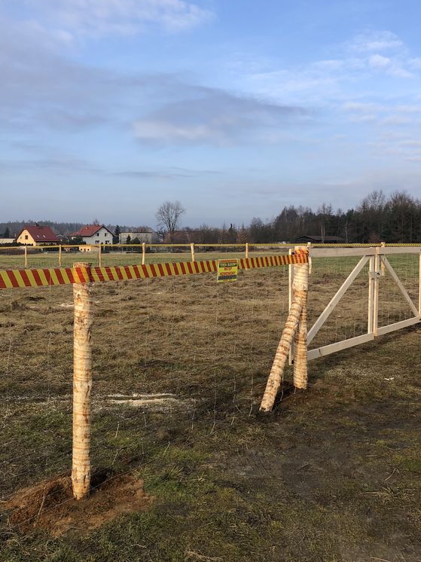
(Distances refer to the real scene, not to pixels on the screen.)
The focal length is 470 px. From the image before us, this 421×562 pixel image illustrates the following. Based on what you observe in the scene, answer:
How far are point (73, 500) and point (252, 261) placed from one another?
3192 millimetres

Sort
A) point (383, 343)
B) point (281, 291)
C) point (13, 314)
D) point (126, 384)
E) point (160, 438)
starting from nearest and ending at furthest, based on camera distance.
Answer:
point (160, 438), point (126, 384), point (383, 343), point (13, 314), point (281, 291)

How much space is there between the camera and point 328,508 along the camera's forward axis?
327 cm

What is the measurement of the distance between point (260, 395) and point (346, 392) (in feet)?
3.53

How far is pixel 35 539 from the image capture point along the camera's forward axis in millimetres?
3031

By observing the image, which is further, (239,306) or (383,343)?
(239,306)

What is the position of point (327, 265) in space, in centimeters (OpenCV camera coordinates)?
(652, -85, 2554)

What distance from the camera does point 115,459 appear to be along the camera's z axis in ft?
13.3

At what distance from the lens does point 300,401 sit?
17.8 feet

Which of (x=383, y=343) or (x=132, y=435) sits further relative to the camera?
(x=383, y=343)

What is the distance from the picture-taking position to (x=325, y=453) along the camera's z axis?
13.5 ft

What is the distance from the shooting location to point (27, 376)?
6.45 meters

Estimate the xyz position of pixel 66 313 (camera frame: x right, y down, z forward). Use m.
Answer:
(-3.41, 0.76, 11.33)

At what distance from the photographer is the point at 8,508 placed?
3.37 metres

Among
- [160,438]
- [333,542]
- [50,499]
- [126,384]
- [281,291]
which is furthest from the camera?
[281,291]

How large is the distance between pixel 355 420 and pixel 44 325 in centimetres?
699

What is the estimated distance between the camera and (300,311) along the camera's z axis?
219 inches

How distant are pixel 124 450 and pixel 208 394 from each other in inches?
65.8

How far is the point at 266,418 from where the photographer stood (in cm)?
493

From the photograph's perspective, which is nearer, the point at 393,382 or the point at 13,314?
the point at 393,382

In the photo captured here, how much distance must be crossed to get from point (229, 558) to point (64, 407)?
3.04 metres

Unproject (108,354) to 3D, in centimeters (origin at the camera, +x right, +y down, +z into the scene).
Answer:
(-160, 115, 750)

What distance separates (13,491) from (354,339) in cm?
524
